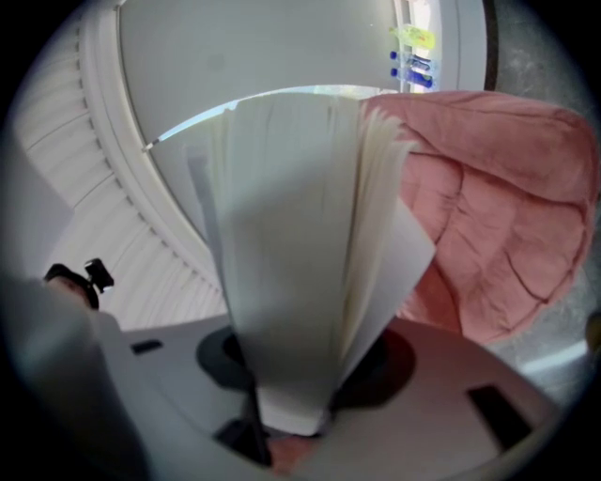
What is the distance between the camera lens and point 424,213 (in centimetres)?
40.7

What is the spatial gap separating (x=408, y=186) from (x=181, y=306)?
2.768 m

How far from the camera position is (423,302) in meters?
0.301

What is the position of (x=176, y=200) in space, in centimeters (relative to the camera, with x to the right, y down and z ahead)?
(-141.7, -40.4, 121.5)

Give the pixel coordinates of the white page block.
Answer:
(292, 245)

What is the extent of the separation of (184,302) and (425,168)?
282.8 cm

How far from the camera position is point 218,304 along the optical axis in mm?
2415

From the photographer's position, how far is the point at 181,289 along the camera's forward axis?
1.614 metres

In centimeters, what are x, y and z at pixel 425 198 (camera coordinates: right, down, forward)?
(42.0, -13.3, 38.9)

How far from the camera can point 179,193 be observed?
1152 mm

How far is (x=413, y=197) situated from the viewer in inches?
16.79

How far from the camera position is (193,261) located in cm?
169.5

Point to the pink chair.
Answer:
(488, 208)

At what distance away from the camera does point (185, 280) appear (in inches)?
66.85
